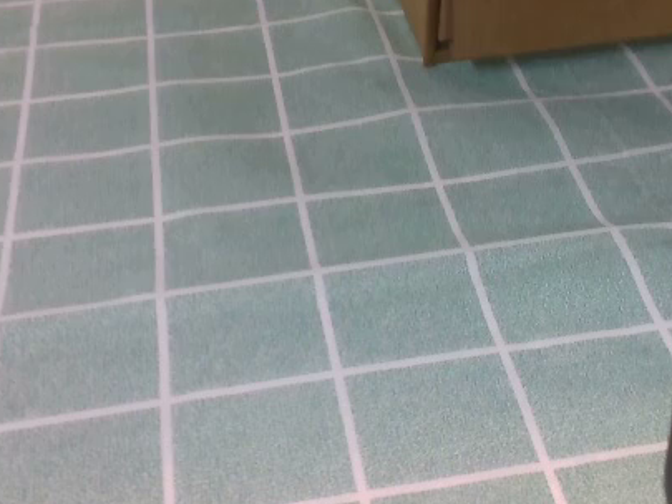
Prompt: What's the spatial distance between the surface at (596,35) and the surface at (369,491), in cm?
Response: Around 21.1 cm.

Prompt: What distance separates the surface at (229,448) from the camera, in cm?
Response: Around 26.3 cm.

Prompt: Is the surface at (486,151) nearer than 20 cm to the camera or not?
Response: No.

